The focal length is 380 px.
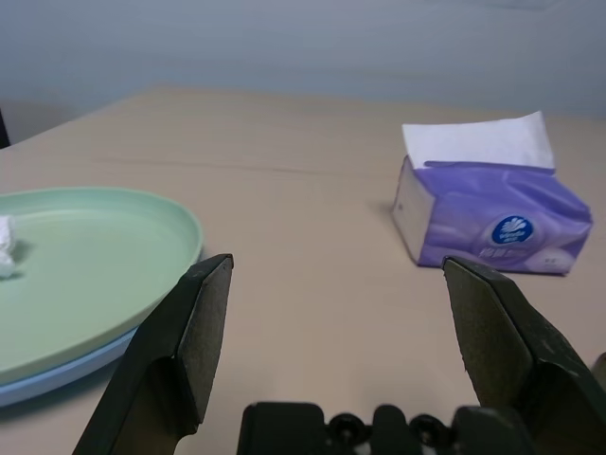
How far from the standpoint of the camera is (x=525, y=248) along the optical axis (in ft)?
0.86

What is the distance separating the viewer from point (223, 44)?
1.22m

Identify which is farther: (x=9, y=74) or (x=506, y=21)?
(x=9, y=74)

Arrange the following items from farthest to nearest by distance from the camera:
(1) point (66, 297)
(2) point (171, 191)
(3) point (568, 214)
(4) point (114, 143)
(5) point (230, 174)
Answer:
1. (4) point (114, 143)
2. (5) point (230, 174)
3. (2) point (171, 191)
4. (3) point (568, 214)
5. (1) point (66, 297)

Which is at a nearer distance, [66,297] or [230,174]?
[66,297]

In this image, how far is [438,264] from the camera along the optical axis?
10.73 inches

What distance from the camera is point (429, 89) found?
45.61 inches

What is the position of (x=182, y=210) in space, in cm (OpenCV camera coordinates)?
(-8.4, -1.3, 25.9)

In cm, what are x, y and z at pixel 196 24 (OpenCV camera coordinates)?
(-34.8, -67.0, 120.4)

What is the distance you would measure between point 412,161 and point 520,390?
0.23m

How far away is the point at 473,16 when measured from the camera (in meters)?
1.02

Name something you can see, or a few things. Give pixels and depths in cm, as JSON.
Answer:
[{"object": "tissue box", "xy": [491, 222], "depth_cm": 25.3}, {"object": "green plate", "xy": [94, 251], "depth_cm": 24.0}]

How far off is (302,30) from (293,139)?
29.95 inches

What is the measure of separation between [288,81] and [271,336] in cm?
118.4

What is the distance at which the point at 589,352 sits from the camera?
204mm

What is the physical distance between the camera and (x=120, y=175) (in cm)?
39.1

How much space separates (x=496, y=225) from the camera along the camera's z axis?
9.99 inches

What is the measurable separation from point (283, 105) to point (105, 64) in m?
0.85
